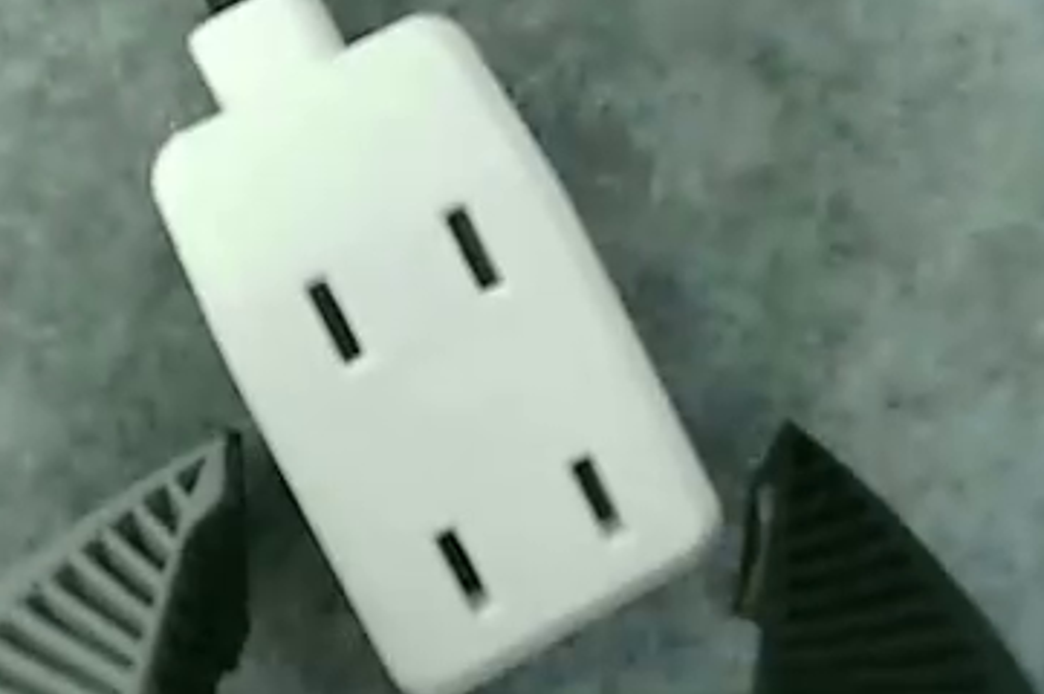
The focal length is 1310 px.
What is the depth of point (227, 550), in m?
0.095
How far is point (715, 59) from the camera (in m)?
0.100
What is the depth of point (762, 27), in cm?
10.0
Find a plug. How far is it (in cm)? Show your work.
Pixel: (406, 293)
Edges: (253, 2), (576, 629)
Apparent size = √((576 − 253)² + (629 − 2)²) = 705 px
True size ≈ 4.5 cm
Distance = focal length × true size / apparent size = 1310 × 4.5 / 705 = 8.4 cm
